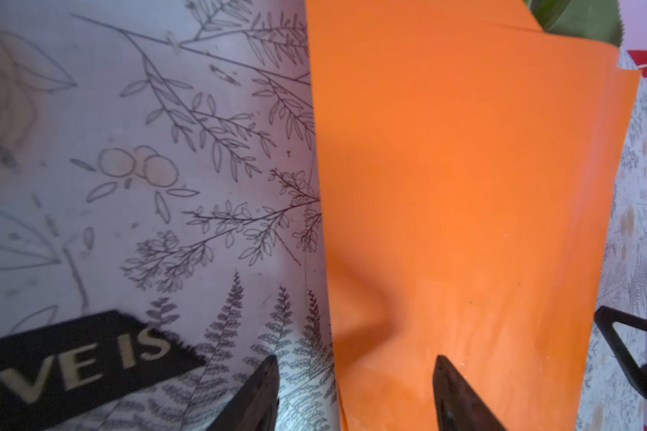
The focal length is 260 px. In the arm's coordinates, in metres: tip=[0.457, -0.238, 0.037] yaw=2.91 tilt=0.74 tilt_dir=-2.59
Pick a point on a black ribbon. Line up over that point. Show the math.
Black ribbon: at (83, 363)
Where the gripper would land: (324, 345)
Offset right in the picture ≈ -0.077 m
Offset up in the picture ≈ 0.013 m, ignoring height (the point only appears below the landing spot because of the viewpoint)
Picture right, in the arm's axes = (cos(yaw), sin(yaw)) = (cos(2.91), sin(2.91)) = (-0.973, 0.230)
Picture up, in the arm's axes = (-sin(yaw), cos(yaw)) = (-0.230, -0.973)
Move = offset right × picture right + offset up × picture up = -0.077 × (-0.973, 0.230) + 0.013 × (-0.230, -0.973) = (0.072, -0.030) m
Goal = tip + move = (0.457, -0.238) + (0.072, -0.030) = (0.529, -0.268) m
Length of the move = √(0.072² + (-0.030)²) = 0.078 m
Lined up before the move (within 0.02 m)? 0.078 ≥ 0.02, so no
